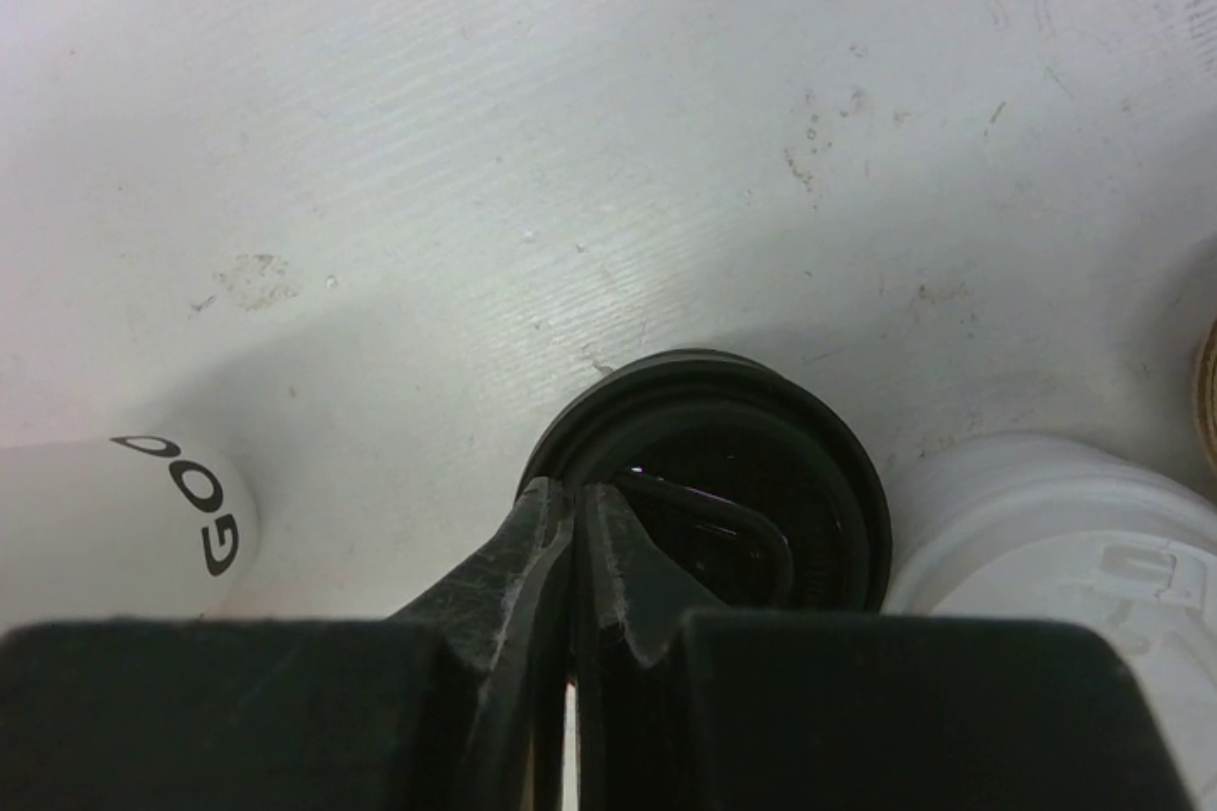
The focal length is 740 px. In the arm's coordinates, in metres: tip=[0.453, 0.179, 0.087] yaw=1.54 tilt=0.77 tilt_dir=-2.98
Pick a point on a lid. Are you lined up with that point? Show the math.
Lid: at (1194, 623)
Going straight down, the gripper lands at: (622, 436)
Error right in the image ≈ 0.127 m
Error up in the image ≈ -0.027 m
Image right, in the arm's axes = (cos(yaw), sin(yaw)) = (cos(1.54), sin(1.54)) = (0.031, 1.000)
Image up, in the arm's axes = (-sin(yaw), cos(yaw)) = (-1.000, 0.031)
Move = error right × image right + error up × image up = 0.127 × (0.031, 1.000) + (-0.027) × (-1.000, 0.031) = (0.031, 0.126) m
Target = tip + move = (0.453, 0.179) + (0.031, 0.126) = (0.484, 0.305) m
Distance to move = √(0.031² + 0.126²) = 0.130 m
Lined up (within 0.02 m)? 0.130 ≥ 0.02, so no
